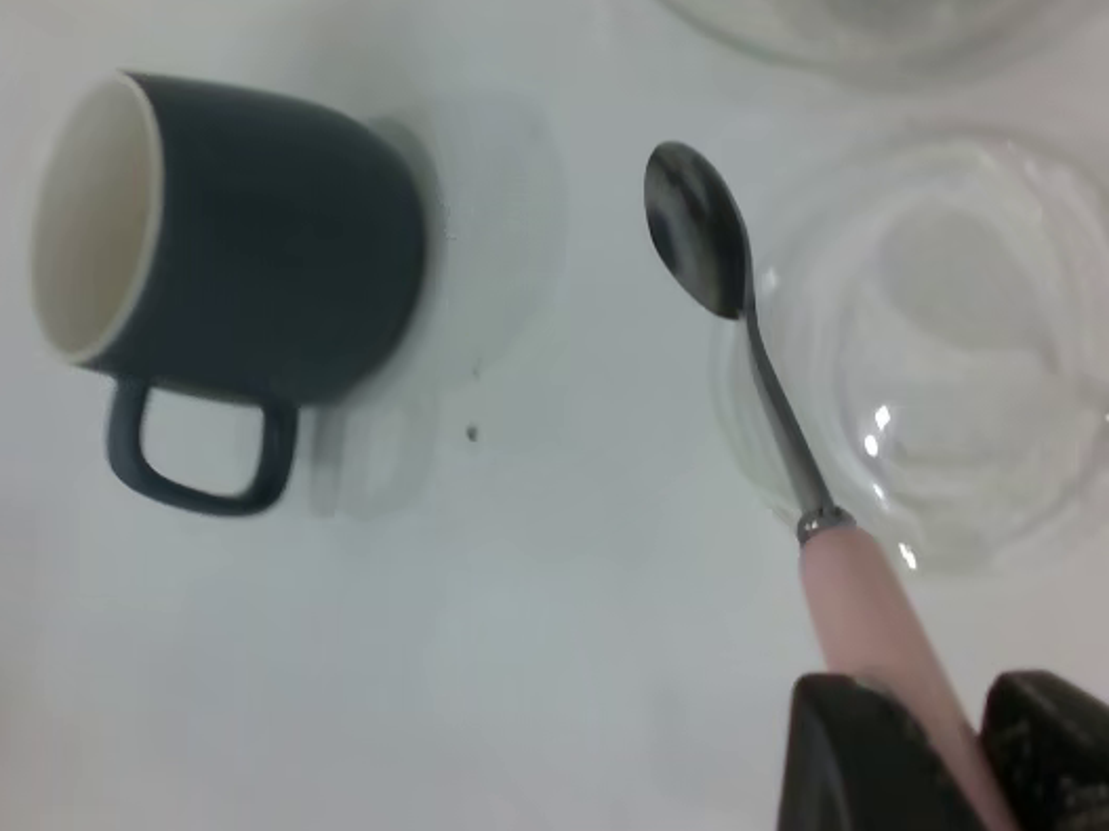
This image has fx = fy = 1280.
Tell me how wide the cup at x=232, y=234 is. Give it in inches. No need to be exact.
4 inches
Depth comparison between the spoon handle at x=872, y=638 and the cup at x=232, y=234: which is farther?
the cup
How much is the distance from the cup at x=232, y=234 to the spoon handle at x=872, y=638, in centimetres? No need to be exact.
23 centimetres
